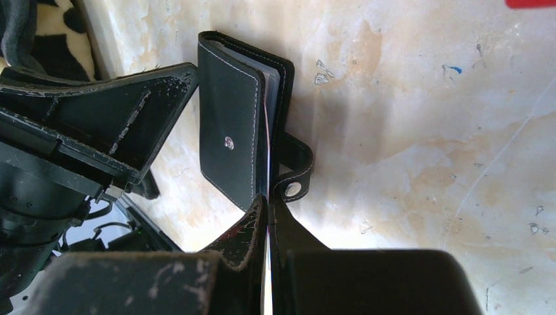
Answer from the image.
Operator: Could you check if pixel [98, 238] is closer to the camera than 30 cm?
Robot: nope
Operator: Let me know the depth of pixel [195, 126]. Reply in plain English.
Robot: Pixel [195, 126] lies at roughly 25.1 cm from the camera.
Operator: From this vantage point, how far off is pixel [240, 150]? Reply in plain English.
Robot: In camera coordinates, pixel [240, 150] has a depth of 16.4 cm.
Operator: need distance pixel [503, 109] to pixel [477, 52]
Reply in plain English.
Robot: Measured point to point, pixel [503, 109] and pixel [477, 52] are 2.0 cm apart.
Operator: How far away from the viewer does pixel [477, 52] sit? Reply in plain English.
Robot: The estimated depth of pixel [477, 52] from the camera is 9.1 cm.
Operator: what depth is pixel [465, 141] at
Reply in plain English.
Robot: From where the picture was taken, pixel [465, 141] is about 10.2 cm away.
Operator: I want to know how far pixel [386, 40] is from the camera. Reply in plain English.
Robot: Pixel [386, 40] sits 11.0 cm from the camera.
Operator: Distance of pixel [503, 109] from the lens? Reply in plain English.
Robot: Pixel [503, 109] sits 9.1 cm from the camera.
